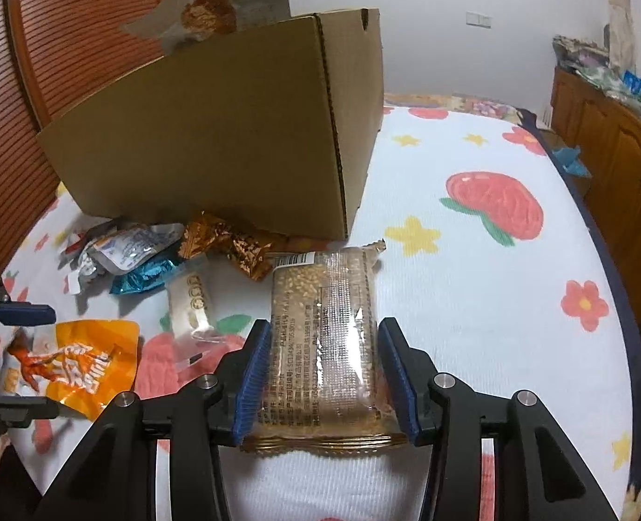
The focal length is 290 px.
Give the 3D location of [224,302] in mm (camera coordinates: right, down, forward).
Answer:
(-53, 23, 151)

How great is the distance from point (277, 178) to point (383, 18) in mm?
1929

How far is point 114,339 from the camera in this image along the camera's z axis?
12.8 centimetres

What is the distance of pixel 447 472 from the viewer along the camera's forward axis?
0.043 meters

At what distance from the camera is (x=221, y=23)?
7.7 centimetres

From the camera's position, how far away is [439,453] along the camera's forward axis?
5.0 cm

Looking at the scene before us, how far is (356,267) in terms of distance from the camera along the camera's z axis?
0.385ft

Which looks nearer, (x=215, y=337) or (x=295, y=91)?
(x=295, y=91)

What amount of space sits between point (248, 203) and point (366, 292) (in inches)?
3.53

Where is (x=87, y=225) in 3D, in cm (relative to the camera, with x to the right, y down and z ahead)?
(-24.2, -3.5, 22.3)

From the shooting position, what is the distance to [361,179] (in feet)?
0.592

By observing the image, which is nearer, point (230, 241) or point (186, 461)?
point (186, 461)

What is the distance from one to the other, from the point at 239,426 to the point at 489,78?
2.138 m

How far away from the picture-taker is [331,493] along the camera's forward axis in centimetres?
8.2

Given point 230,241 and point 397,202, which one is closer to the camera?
point 230,241

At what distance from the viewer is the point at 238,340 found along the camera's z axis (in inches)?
5.21

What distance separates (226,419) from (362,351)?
5.2 cm

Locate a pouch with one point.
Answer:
(211, 6)

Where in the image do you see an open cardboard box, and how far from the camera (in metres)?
(220, 141), 0.127 metres
